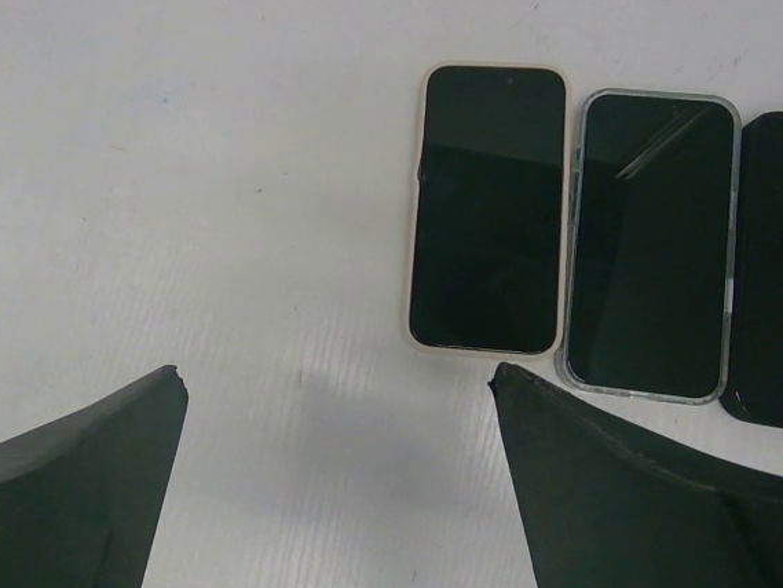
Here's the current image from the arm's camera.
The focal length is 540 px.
Q: How far is the phone at (490, 175) in front of your fingers, counting only the gripper's forward direction?
a) 66 millimetres
b) 142 millimetres
c) 666 millimetres
d) 307 millimetres
A: b) 142 millimetres
Q: how far left-right is the phone at (490, 175) relative to the hand
a) left by 74 millimetres
b) right by 74 millimetres
A: b) right by 74 millimetres
